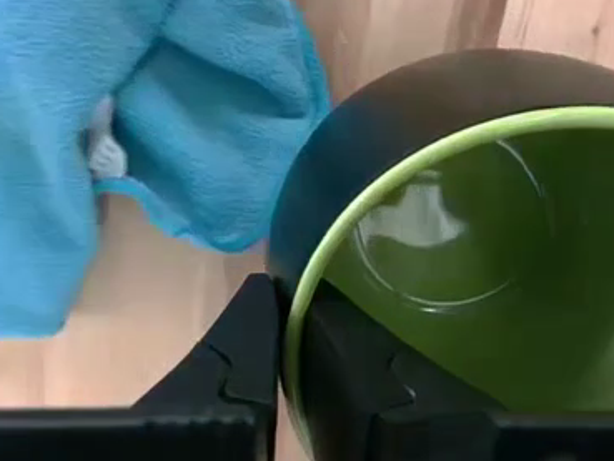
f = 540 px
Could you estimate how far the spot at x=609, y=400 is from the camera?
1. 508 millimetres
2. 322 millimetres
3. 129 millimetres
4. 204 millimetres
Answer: 3. 129 millimetres
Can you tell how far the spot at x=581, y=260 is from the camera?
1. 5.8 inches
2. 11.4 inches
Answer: 1. 5.8 inches
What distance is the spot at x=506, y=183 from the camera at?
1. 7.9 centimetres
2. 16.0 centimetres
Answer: 2. 16.0 centimetres
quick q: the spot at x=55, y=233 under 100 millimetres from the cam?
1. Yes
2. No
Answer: 2. No
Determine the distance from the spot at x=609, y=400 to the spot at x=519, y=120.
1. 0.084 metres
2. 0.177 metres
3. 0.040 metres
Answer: 1. 0.084 metres
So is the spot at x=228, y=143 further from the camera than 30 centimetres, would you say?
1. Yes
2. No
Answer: 2. No
